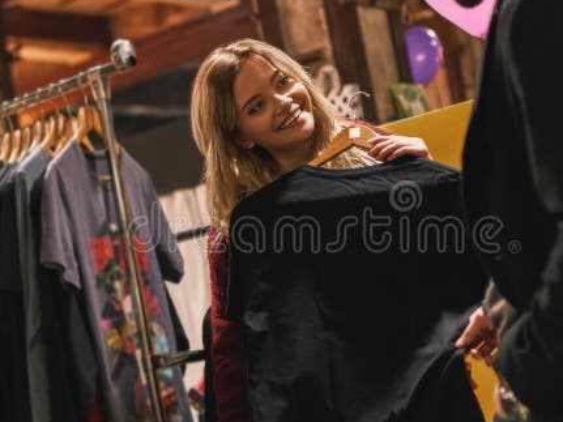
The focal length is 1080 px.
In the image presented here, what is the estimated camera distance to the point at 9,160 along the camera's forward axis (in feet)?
11.3

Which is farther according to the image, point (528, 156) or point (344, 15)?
point (344, 15)

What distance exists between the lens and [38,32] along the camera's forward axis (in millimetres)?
9812

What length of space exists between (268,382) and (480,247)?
777mm

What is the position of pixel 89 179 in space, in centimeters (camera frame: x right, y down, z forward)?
(-57, -9, 325)

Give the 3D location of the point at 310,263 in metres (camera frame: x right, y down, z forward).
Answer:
(0.06, 0.11, 2.21)

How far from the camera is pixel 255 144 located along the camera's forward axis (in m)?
2.40

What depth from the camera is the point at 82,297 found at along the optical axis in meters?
3.16

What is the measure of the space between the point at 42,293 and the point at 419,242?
1.39 meters

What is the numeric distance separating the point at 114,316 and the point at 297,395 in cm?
121

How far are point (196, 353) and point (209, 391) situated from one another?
0.82 feet

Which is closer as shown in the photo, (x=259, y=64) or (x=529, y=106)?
(x=529, y=106)

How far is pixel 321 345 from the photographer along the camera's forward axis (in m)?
2.14

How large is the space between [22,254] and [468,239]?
4.98 feet

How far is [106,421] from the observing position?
3172mm

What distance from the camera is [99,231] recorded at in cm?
324

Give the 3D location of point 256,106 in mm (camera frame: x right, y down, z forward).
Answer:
(-54, -229, 2360)

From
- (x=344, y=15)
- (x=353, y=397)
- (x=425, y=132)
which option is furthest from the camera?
(x=344, y=15)

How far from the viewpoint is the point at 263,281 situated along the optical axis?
223cm

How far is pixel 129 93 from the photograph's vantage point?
1233cm

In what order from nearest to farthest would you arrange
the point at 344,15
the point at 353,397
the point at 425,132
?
the point at 353,397
the point at 425,132
the point at 344,15

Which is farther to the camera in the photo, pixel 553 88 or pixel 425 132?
pixel 425 132

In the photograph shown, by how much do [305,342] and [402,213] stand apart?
329 millimetres
